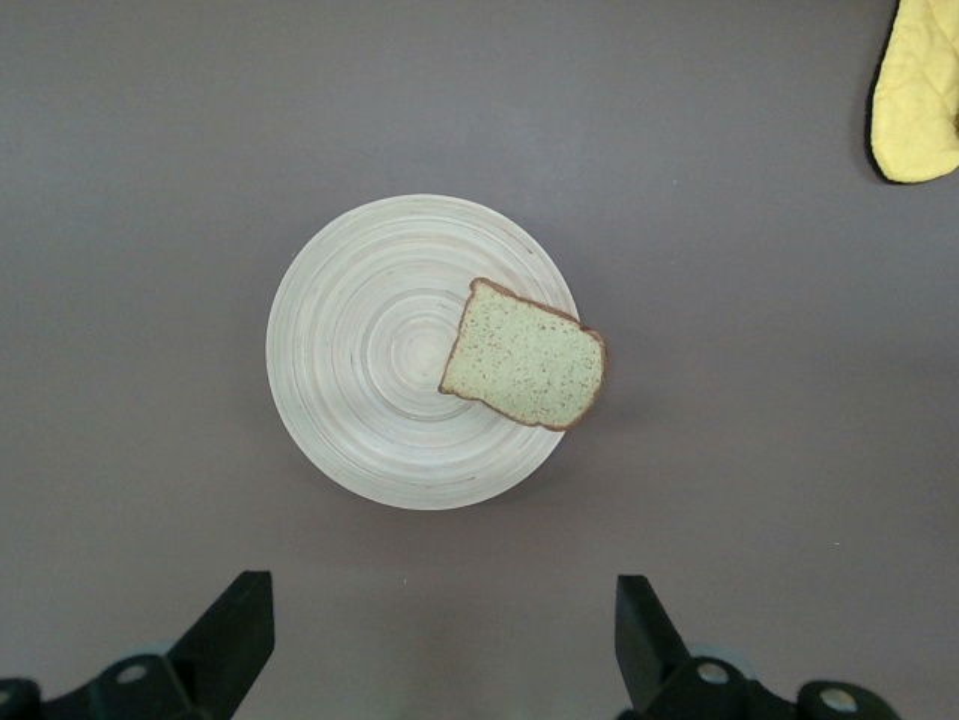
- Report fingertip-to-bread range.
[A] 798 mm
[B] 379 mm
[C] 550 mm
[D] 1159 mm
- B
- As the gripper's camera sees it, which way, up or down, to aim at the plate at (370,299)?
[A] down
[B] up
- B
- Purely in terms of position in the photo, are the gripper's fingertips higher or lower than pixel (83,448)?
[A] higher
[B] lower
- B
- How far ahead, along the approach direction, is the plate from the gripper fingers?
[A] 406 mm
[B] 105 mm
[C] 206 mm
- A
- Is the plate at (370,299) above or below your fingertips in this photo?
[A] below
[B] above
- B
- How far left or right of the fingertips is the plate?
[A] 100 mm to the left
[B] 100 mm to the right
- A
